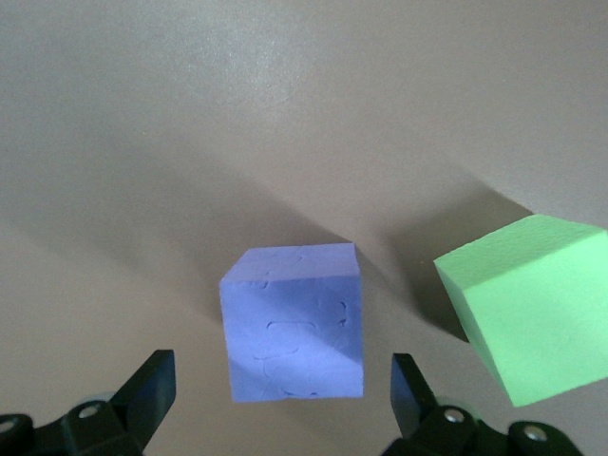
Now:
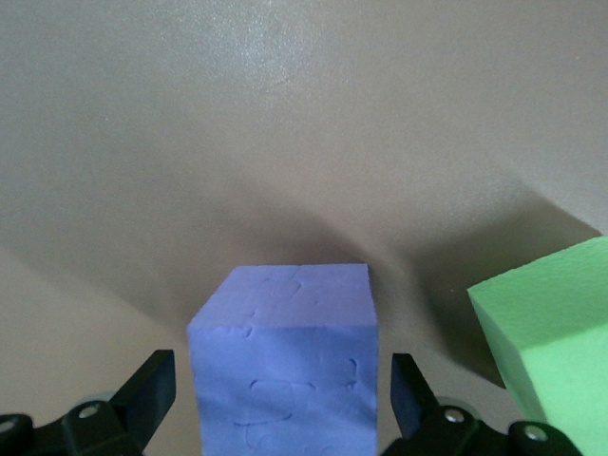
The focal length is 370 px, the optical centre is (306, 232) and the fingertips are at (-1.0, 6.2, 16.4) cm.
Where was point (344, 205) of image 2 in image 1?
[333, 197]
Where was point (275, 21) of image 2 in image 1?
[277, 56]
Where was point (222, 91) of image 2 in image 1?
[237, 109]
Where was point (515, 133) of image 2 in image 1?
[463, 137]
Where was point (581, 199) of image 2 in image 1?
[516, 187]
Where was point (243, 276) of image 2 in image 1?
[256, 254]
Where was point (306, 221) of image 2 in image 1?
[303, 211]
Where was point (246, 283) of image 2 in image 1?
[259, 257]
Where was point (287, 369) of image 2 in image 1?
[295, 313]
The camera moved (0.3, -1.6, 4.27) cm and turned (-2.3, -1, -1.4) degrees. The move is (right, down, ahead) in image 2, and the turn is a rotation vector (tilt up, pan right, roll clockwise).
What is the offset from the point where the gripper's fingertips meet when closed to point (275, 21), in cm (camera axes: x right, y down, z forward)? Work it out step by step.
Same point in image 1: (277, 56)
Lens distortion: small
Without the rotation = (277, 56) rotated by (2.3, 1, 1.4) degrees = (288, 37)
Shift in y = 37 - 21 = 16 px
Pixels from centre = 37 - 232 = -195 px
Depth = (focal length * move down - pixels from centre * move ahead) / shift = (370 * (-1.6) - (-195) * 4.27) / 16 = (-592 - (-832.65)) / 16 = 240.65 / 16 = 15.0 cm
Right of the camera = (x - centre x) * depth / focal length = (275 - 306) * 15.0 / 370 = -1.3 cm
Down from the camera = (y - centre y) * depth / focal length = (21 - 232) * 15.0 / 370 = -8.6 cm
Offset = (right, down, depth) - fingertips = (-1.3, -8.6, 15.0) - (-1.0, 6.2, 16.4) = (-0.3, -14.8, -1.4) cm
Would the fingertips close on that exact spot? no
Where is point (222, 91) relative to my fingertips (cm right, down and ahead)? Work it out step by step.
Same point in image 1: (237, 109)
Lens distortion: small
Without the rotation = (237, 109) rotated by (2.3, 1, 1.4) degrees = (246, 91)
Shift in x = 246 - 222 = 24 px
Pixels from centre = 246 - 306 = -60 px
Depth = (focal length * move right - pixels from centre * move ahead) / shift = (370 * 0.3 - (-60) * 4.27) / 24 = (111 - (-256.2)) / 24 = 367.2 / 24 = 15.3 cm
Right of the camera = (x - centre x) * depth / focal length = (222 - 306) * 15.3 / 370 = -3.5 cm
Down from the camera = (y - centre y) * depth / focal length = (91 - 232) * 15.3 / 370 = -5.8 cm
Offset = (right, down, depth) - fingertips = (-3.5, -5.8, 15.3) - (-1.0, 6.2, 16.4) = (-2.5, -12.0, -1.1) cm
Would the fingertips close on that exact spot? no
